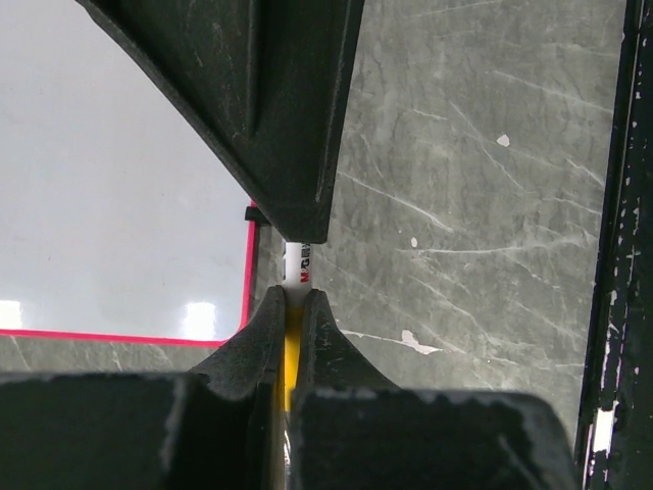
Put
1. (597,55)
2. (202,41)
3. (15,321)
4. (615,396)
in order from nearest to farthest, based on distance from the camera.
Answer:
(202,41) < (615,396) < (597,55) < (15,321)

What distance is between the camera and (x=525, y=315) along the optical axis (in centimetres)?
33.2

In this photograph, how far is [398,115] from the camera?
0.387m

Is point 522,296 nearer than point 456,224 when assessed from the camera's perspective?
Yes

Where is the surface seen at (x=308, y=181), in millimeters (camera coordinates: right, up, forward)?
(-5, 18, 123)

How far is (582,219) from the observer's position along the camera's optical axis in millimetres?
322

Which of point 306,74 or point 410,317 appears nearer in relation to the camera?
point 306,74

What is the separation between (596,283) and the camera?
0.316 meters

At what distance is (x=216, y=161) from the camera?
402mm

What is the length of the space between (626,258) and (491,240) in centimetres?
9.1

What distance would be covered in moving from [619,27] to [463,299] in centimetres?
23.0

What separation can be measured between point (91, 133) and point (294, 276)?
33.9 centimetres

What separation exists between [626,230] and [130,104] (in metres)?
0.414

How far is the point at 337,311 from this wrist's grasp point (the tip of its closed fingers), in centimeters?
25.0

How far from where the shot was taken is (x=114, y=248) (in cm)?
38.7

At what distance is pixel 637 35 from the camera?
317mm

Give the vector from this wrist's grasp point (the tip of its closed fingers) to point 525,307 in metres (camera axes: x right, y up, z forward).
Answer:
(0.159, -0.029, 0.184)

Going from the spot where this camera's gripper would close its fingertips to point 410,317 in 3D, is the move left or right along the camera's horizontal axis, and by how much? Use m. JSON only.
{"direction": "right", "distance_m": 0.078}

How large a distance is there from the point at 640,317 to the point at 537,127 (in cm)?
15.5

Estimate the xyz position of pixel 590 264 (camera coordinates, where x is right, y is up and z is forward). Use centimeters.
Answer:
(19.0, -1.4, 31.8)

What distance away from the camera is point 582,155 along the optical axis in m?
0.326

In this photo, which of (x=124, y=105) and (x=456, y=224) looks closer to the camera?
(x=456, y=224)

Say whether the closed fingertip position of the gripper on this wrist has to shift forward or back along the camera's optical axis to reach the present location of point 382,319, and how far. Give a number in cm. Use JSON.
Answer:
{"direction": "forward", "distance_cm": 22.9}

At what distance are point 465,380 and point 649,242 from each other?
162 mm

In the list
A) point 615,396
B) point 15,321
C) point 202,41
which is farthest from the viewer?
point 15,321

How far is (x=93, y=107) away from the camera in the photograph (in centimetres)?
38.9

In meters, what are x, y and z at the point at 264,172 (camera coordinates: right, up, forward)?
(-0.017, 0.020, 0.121)
